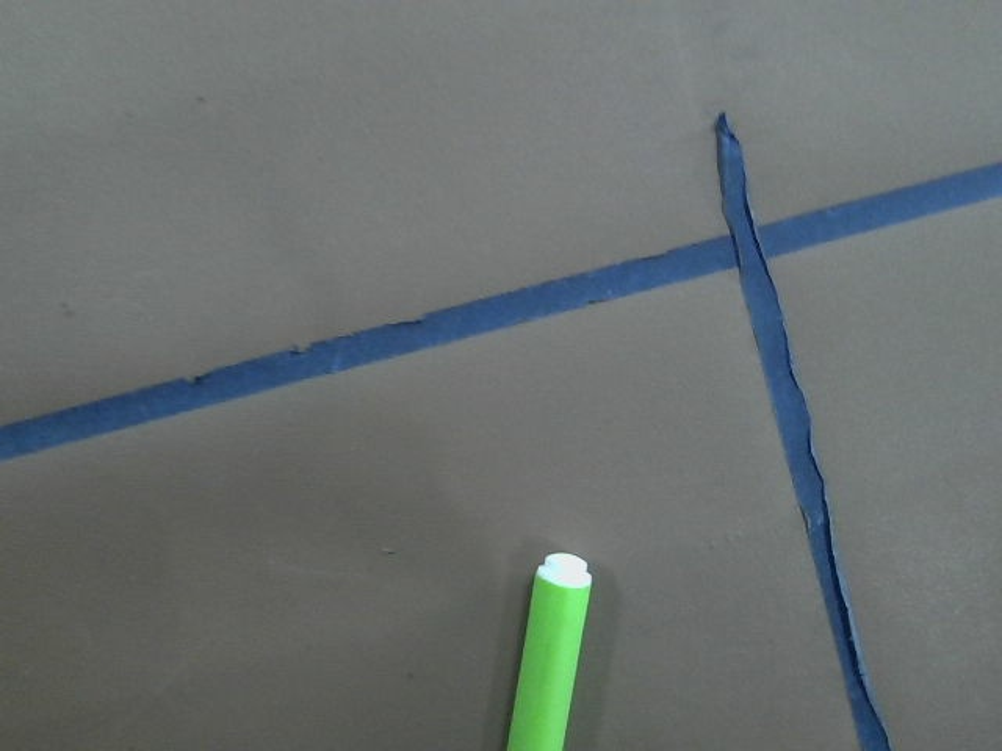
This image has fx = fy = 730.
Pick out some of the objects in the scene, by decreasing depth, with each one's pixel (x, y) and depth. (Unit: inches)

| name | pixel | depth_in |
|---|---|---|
| blue tape strip | [758, 287] | 8.5 |
| blue tape strip | [446, 326] | 8.4 |
| green marker | [561, 589] | 8.1 |

